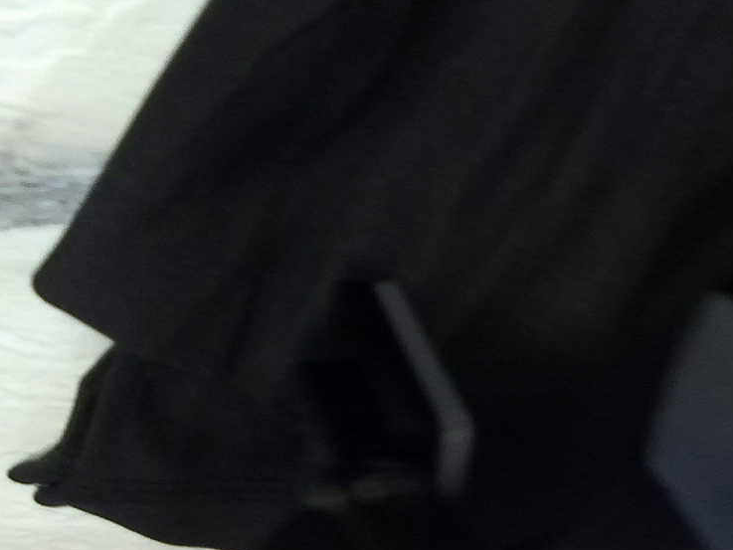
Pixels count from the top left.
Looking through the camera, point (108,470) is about 0.199 meters away.
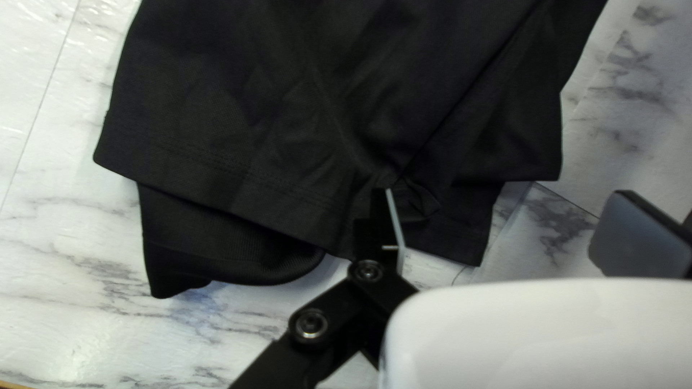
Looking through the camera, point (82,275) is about 0.239 meters away.
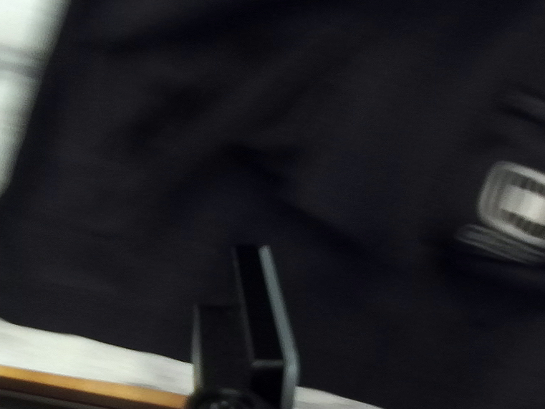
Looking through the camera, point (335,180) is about 0.292 meters away.
